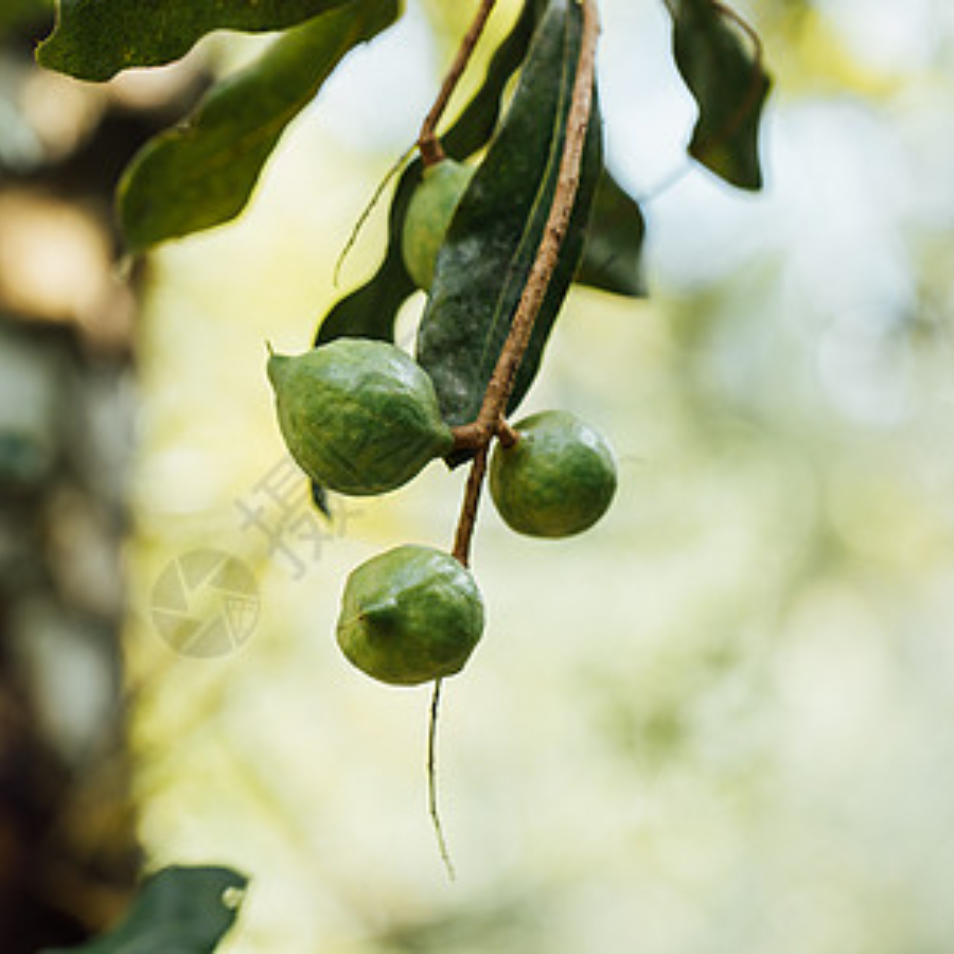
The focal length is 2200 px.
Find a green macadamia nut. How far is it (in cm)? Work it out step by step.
Pixel: (357, 414)
Opposite edges: (268, 370), (440, 456)
Size in pixels = sqrt((440 - 268)**2 + (456 - 370)**2) = 192 px
Physical size ~ 3.5 cm
Distance = focal length * physical size / size in pixels = 2200 * 3.5 / 192 = 40.1 cm
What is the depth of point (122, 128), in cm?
89.4
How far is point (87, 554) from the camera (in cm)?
83.4
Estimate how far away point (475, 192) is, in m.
0.459
